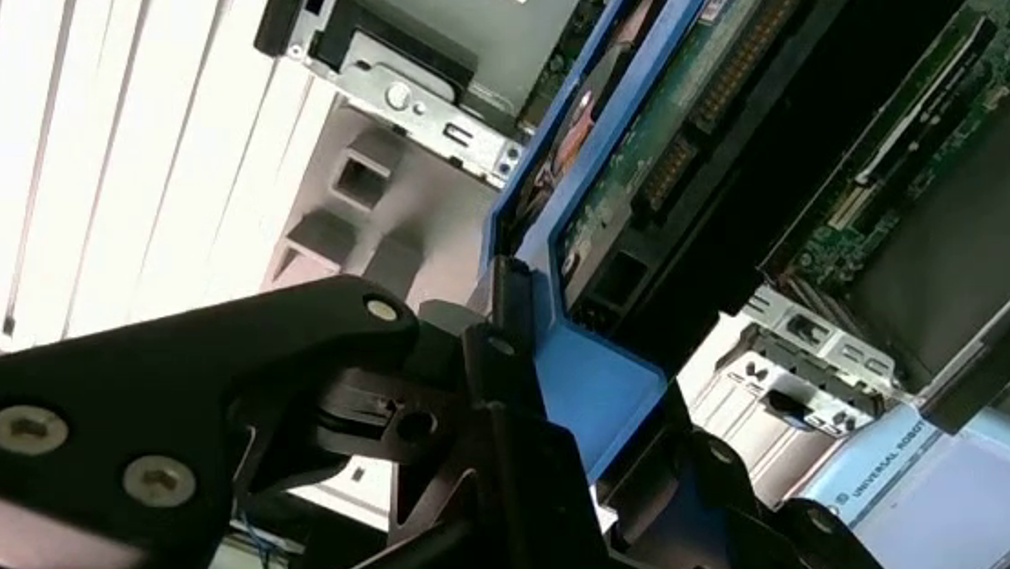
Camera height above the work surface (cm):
45.9
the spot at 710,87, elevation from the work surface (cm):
32.8
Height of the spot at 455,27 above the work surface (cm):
15.1
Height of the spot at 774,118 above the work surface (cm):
33.4
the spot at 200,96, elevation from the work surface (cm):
0.0
